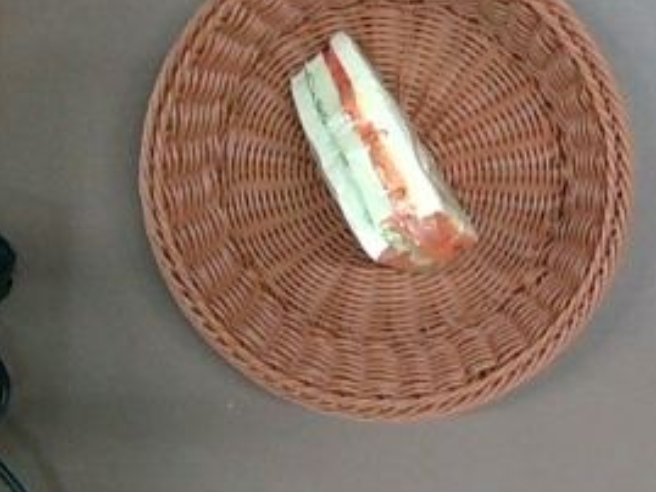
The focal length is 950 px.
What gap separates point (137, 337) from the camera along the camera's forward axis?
2.167 feet

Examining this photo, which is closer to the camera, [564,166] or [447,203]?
[447,203]

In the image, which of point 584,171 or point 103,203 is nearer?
point 584,171

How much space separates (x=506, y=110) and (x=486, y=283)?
0.111 meters

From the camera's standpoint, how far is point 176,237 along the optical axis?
599 millimetres

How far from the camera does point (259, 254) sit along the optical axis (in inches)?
24.55

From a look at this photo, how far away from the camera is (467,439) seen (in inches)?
25.17

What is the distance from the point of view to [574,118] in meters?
0.568

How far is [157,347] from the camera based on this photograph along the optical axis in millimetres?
660

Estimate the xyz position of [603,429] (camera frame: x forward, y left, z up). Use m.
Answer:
(0.625, -0.189, -0.126)

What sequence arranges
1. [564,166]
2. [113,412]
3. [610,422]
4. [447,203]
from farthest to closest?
[113,412]
[610,422]
[564,166]
[447,203]

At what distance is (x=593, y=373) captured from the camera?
62.1 cm

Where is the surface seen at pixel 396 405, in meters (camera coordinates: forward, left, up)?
(0.591, -0.043, -0.101)

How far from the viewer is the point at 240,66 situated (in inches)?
23.58

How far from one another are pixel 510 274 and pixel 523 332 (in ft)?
0.133

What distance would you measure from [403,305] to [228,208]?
0.420ft

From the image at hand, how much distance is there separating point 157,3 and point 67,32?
0.061 meters

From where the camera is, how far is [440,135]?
600 mm

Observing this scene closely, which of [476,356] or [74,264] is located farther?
[74,264]

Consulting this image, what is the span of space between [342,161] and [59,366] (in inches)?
10.28

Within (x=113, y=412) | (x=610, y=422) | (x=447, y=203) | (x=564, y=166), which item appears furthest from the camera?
(x=113, y=412)

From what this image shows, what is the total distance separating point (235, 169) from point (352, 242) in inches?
3.42

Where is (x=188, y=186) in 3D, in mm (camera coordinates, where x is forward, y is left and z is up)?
(605, 83, 36)
